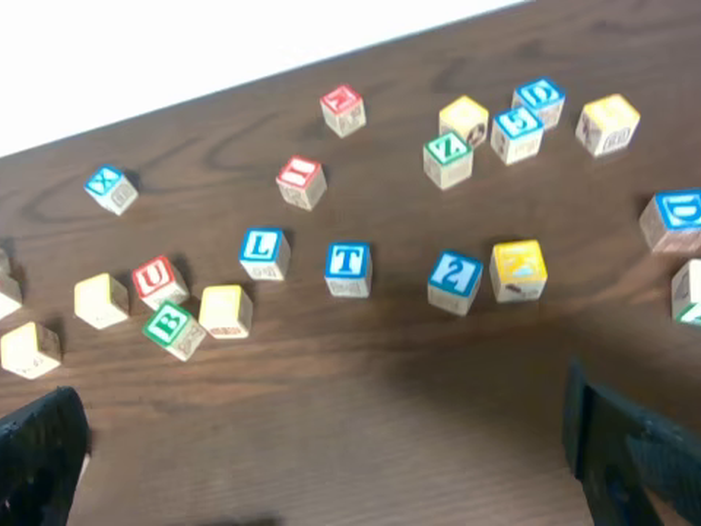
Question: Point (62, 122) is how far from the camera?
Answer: Roughly 519 mm

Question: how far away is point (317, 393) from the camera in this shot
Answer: Roughly 332 mm

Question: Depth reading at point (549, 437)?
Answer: Roughly 298 mm

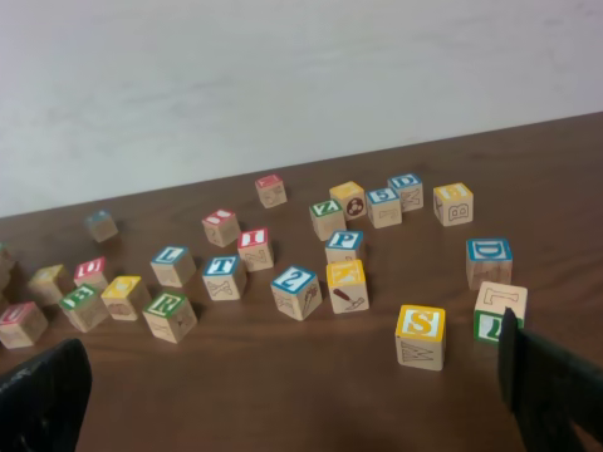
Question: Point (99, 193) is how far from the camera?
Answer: Roughly 662 mm

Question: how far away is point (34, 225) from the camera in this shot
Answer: Roughly 633 mm

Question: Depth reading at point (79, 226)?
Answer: Roughly 593 mm

